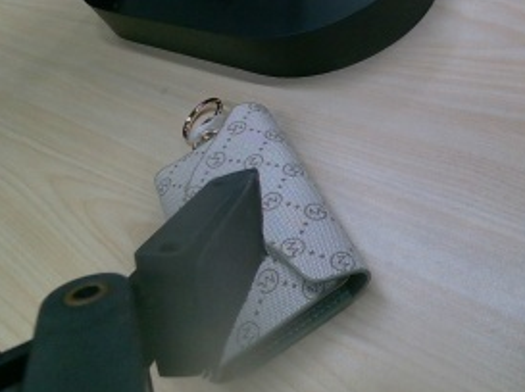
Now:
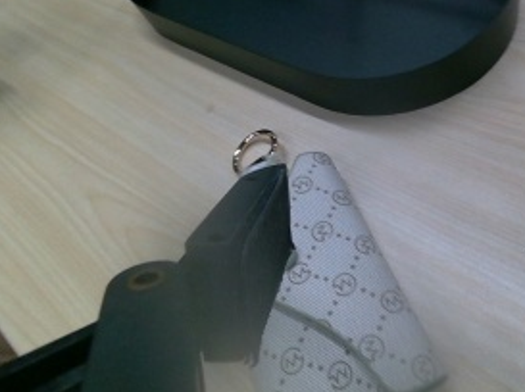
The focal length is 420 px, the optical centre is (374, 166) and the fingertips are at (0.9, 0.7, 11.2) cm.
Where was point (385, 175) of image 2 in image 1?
[321, 122]
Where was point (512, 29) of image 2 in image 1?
out of view
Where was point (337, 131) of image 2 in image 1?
[278, 92]
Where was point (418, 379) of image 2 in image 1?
[335, 269]
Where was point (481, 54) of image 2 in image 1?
[406, 4]
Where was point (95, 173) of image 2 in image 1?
[56, 159]
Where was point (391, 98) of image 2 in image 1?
[325, 54]
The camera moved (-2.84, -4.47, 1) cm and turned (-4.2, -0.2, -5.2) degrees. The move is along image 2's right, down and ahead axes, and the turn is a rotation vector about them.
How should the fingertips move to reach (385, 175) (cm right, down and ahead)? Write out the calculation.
In image 1: (321, 122)
Lens distortion: small
Without the rotation = (321, 122) rotated by (4.2, 0.2, 5.2) degrees = (328, 86)
Disparity in y = 86 − 175 = -89 px
Pixels from centre = 86 − 166 = -80 px
Depth = (focal length × move down − pixels from centre × move ahead) / disparity = (420 × (-4.47) − (-80) × 1) / (-89) = (-1877.4 − (-80)) / (-89) = -1797.4 / (-89) = 20.2 cm
Right of the camera = (x − centre x) × depth / focal length = (385 − 374) × 20.2 / 420 = 0.5 cm
Down from the camera = (y − centre y) × depth / focal length = (175 − 166) × 20.2 / 420 = 0.4 cm
Offset = (right, down, depth) − fingertips = (0.5, 0.4, 20.2) − (0.9, 0.7, 11.2) = (-0.4, -0.3, 9.0) cm
Between the fingers? no
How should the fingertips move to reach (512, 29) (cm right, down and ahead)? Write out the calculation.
In image 1: out of view, so can't triangulate
Depth by eye ≈ 22.4 cm
Right of the camera = (x − centre x) × depth / focal length = (512 − 374) × 22.4 / 420 = 7.4 cm
Down from the camera = (y − centre y) × depth / focal length = (29 − 166) × 22.4 / 420 = -7.3 cm
Offset = (right, down, depth) − fingertips = (7.4, -7.3, 22.4) − (0.9, 0.7, 11.2) = (6.5, -8.0, 11.2) cm
Between the fingers? no
